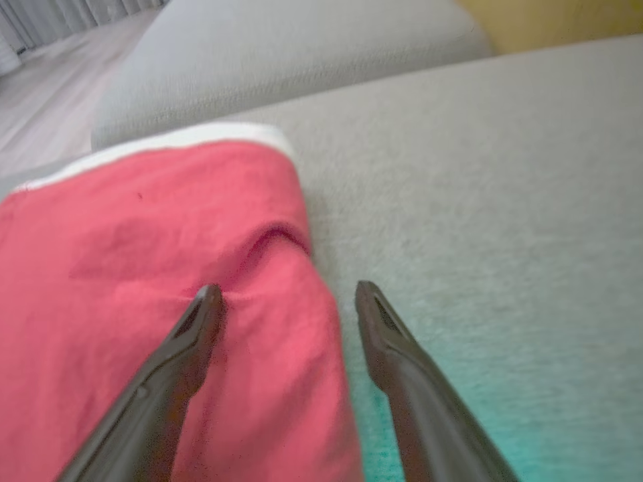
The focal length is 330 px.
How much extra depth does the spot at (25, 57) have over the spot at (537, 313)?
2.510 meters

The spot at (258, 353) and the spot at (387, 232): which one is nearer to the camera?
the spot at (258, 353)

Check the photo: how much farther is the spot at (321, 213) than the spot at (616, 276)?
0.037 meters

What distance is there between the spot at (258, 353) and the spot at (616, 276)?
0.124 meters

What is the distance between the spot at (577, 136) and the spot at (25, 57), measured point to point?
3.938 meters

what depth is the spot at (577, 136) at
0.178 meters

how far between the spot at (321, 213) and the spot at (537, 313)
0.091 meters

